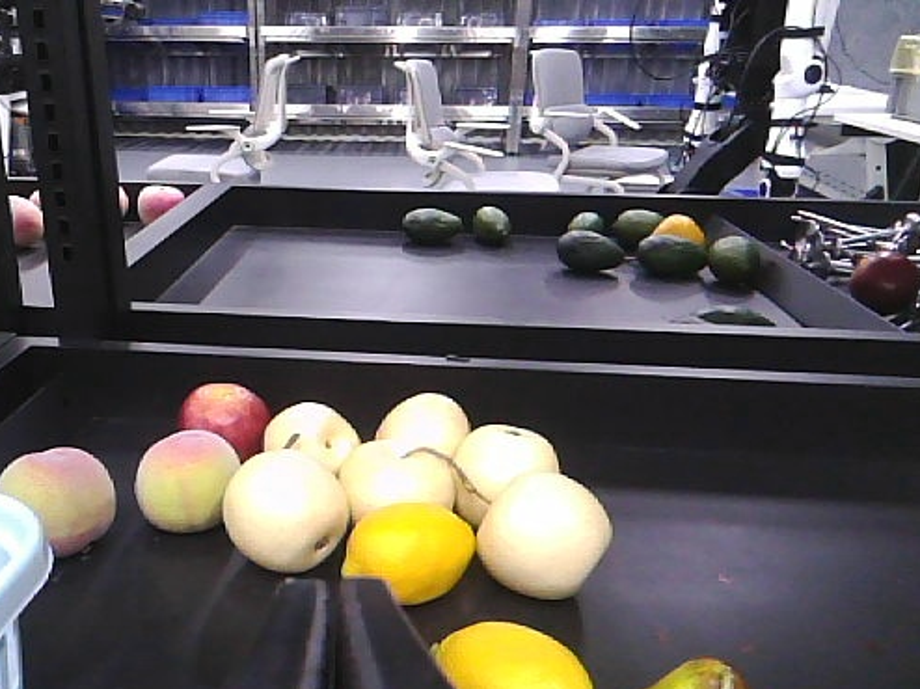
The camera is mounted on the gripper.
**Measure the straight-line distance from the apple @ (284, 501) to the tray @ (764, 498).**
39.9 cm

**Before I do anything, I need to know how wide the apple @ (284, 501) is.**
8.2 cm

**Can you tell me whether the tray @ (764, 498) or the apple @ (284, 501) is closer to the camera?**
The apple

